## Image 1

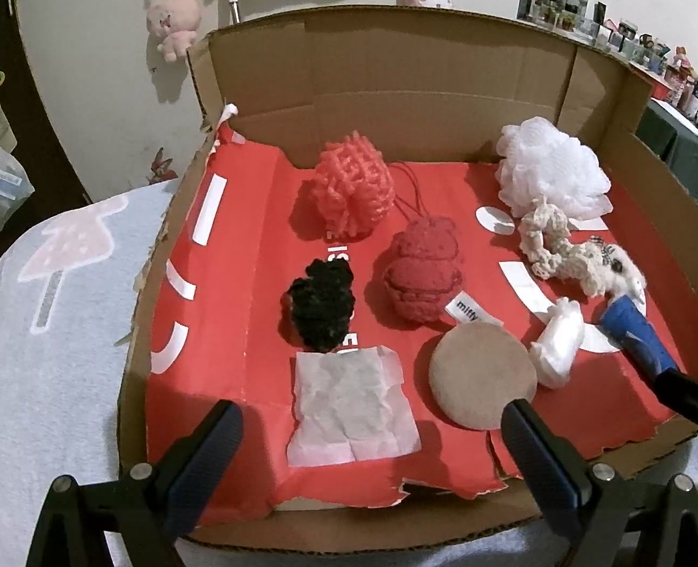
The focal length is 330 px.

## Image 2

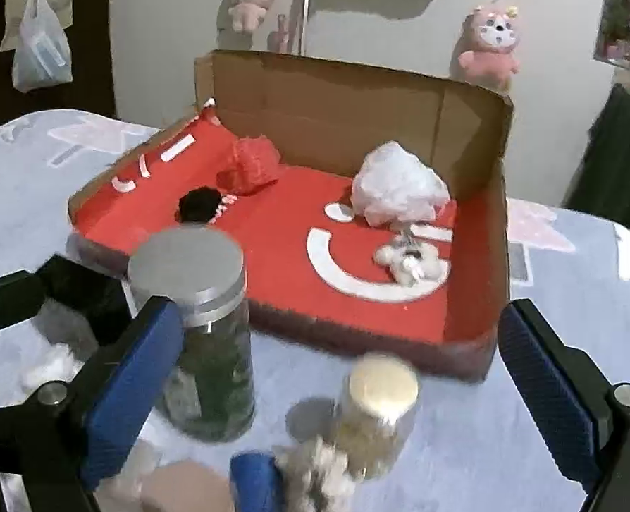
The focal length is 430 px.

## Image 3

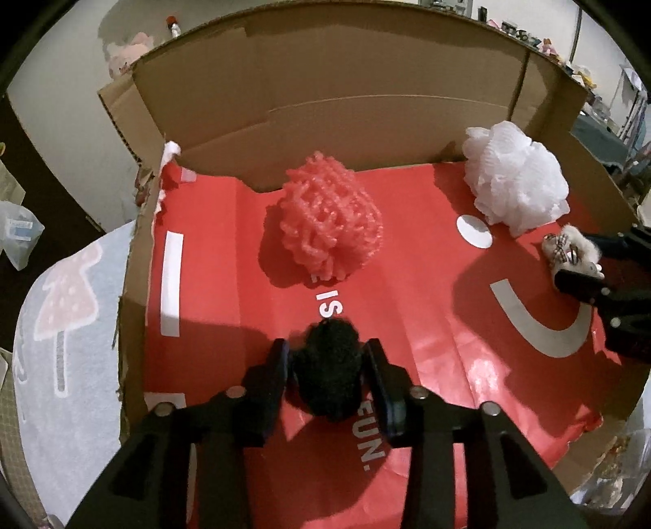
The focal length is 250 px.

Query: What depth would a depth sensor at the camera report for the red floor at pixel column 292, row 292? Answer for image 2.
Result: About 0.354 metres.
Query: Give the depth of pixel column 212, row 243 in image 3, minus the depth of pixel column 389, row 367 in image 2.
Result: -0.085 metres.
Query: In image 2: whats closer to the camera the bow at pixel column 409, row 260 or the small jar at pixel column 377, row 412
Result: The small jar.
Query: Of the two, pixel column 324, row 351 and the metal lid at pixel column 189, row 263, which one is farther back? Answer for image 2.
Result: Pixel column 324, row 351.
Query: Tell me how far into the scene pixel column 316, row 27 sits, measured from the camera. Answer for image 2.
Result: About 1.218 metres.
